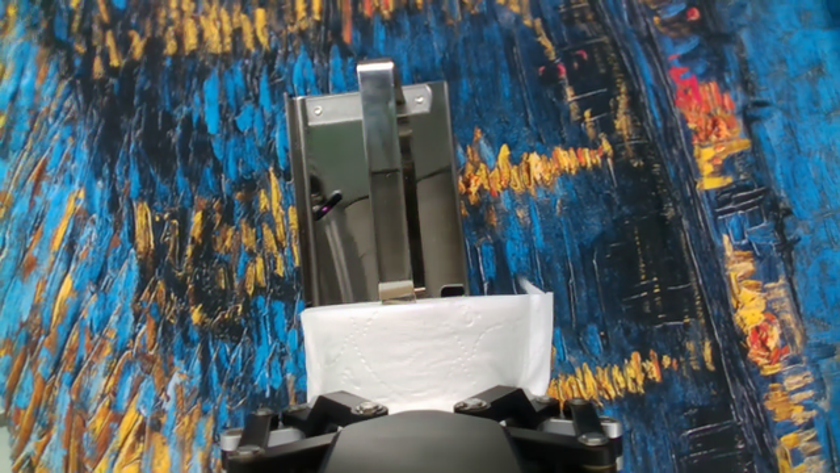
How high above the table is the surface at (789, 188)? 0.0 cm
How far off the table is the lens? 37.3 cm
